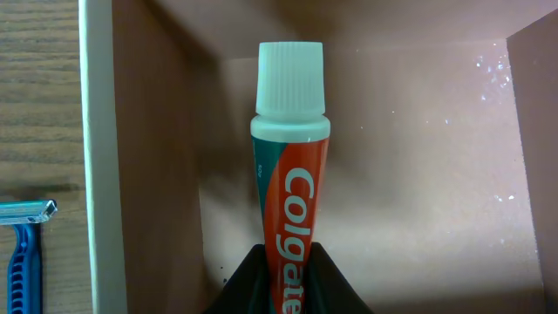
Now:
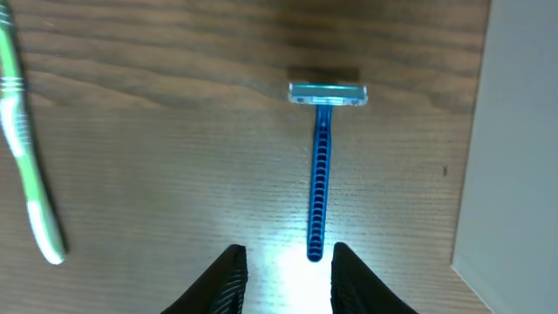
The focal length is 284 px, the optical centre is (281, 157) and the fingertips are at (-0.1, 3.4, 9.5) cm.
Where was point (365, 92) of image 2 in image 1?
[51, 203]
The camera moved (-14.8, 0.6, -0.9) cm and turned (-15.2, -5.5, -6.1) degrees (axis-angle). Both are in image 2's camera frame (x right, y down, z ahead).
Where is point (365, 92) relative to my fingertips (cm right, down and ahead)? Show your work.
In image 1: (51, 203)
Lens distortion: small
Without the rotation = (51, 203) rotated by (15.2, 5.5, 6.1) degrees = (93, 105)
Parallax in x = 93 - 365 = -272 px
Pixels from centre = 93 - 281 = -188 px
Depth = (focal length × move right - pixels from centre × move ahead) / parallax = (284 × (-14.8) - (-188) × (-0.9)) / (-272) = (-4203.2 - 169.2) / (-272) = -4372.4 / (-272) = 16.1 cm
Right of the camera = (x - centre x) × depth / focal length = (365 - 281) × 16.1 / 284 = 4.8 cm
Down from the camera = (y - centre y) × depth / focal length = (92 - 157) × 16.1 / 284 = -3.7 cm
From the fingertips = (right, down, depth) - fingertips = (4.8, -3.7, 16.1) - (-0.1, 3.4, 9.5) = (4.9, -7.1, 6.6) cm
Is that point where the fingertips would close? no
